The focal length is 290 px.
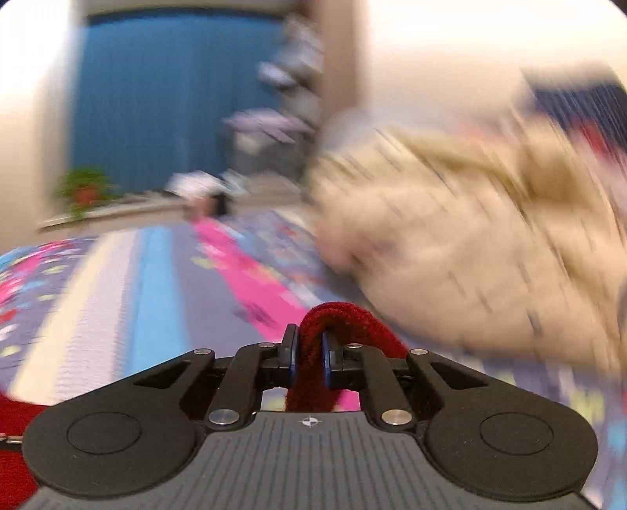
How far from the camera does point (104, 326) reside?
1.357ft

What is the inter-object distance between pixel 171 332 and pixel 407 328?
0.38m

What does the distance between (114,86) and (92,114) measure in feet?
0.92

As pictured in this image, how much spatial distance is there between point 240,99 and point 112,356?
7.637 feet

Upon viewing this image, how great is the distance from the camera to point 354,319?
0.12 metres

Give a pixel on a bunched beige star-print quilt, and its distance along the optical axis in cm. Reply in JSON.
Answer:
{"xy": [450, 243], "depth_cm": 39.0}

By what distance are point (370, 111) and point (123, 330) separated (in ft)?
6.83

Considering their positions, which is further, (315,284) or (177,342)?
(315,284)

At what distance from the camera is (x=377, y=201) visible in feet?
1.51

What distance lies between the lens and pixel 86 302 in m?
0.49

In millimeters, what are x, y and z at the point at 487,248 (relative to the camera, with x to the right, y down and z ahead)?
(249, -18, 361)

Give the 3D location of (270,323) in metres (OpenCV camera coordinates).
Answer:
(-0.066, 0.102, 0.476)

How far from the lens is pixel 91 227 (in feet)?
4.51

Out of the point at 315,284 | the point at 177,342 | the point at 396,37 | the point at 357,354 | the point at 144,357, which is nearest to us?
the point at 357,354

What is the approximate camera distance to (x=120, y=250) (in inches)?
32.78

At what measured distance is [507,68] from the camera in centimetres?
100.5

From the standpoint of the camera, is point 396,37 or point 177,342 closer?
point 177,342

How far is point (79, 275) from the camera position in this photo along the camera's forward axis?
0.62 m
